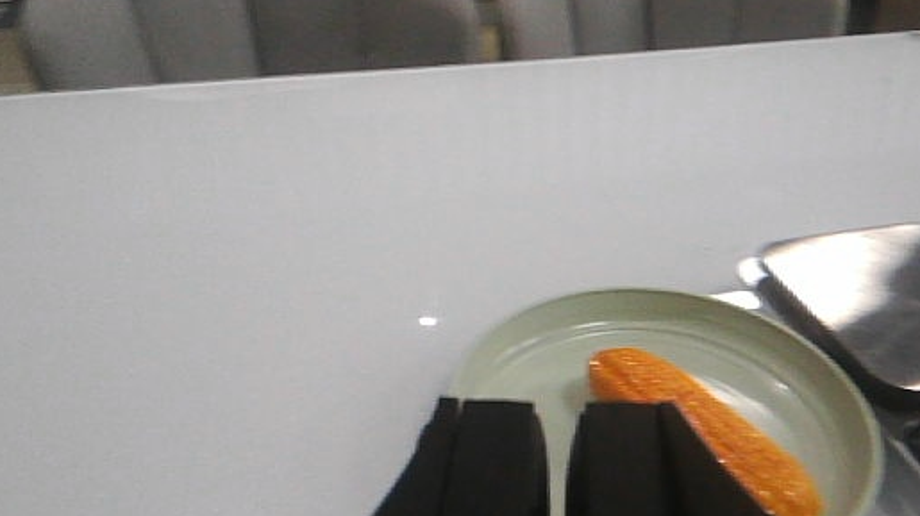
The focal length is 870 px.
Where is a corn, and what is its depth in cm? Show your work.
Pixel: (622, 374)
Opposite edges: (596, 354), (821, 509)
Size in the image = sqrt((821 - 596)^2 + (509 - 354)^2) = 273 px
Physical size ≈ 12.7 cm
Depth = focal length * physical size / size in the image = 870 * 12.7 / 273 = 40.5 cm
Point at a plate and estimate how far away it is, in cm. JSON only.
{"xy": [765, 370], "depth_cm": 46.3}
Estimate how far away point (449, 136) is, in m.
0.744
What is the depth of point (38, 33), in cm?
89.5
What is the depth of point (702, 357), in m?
0.476
